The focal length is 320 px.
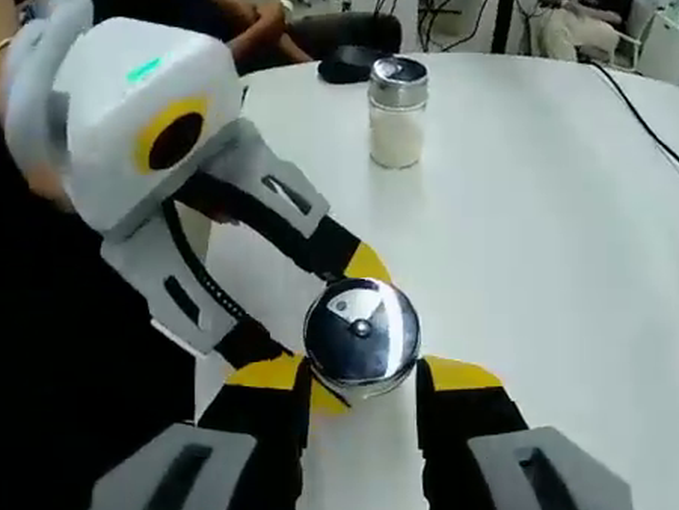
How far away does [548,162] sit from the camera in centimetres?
26.0

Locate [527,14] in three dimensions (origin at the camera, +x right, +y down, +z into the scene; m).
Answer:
(1.088, -1.381, 1.206)

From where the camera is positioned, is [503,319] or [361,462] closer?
[361,462]

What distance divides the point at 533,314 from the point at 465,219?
0.093 metres

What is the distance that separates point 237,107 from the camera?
0.327 ft

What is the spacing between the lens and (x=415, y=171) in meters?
0.270

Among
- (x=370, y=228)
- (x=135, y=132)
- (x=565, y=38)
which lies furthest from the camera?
(x=565, y=38)

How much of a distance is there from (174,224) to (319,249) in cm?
6.7

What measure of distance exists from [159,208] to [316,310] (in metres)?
0.075

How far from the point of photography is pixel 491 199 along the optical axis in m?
0.245

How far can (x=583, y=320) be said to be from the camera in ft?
0.598

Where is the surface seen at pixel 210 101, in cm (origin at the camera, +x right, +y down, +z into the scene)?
(-4.0, -4.4, 8.1)

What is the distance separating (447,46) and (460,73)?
6.420 feet

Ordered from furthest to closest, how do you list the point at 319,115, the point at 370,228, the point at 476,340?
the point at 319,115 > the point at 370,228 > the point at 476,340

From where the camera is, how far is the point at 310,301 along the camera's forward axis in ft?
0.720

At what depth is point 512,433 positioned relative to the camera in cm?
6.0

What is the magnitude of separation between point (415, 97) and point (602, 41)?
1.884 meters

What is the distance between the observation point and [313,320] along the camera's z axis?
11.9 centimetres

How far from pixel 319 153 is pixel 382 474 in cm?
27.2

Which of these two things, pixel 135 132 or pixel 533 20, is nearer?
pixel 135 132

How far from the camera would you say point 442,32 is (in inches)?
73.22

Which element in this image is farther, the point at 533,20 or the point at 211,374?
the point at 533,20

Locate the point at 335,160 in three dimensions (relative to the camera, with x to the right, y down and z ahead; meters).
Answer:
(-0.004, -0.087, 0.286)
